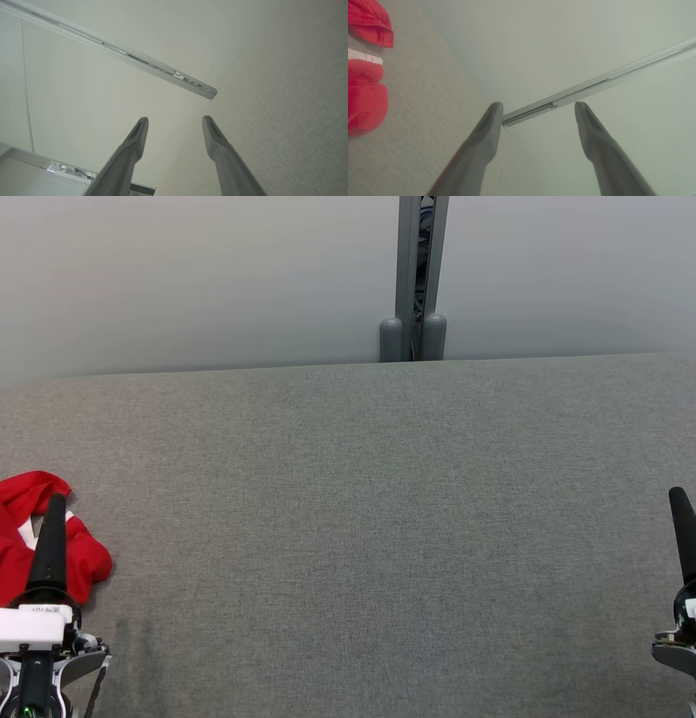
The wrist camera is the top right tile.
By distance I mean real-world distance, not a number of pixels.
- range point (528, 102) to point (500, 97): 4.9 inches.
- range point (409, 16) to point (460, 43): 14.1 inches.
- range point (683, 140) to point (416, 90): 46.3 inches.
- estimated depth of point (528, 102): 31.2 inches.
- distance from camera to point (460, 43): 26.8 inches.
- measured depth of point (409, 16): 12.9 inches.
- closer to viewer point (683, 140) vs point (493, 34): Point (493, 34).
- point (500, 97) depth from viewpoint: 30.8 inches.
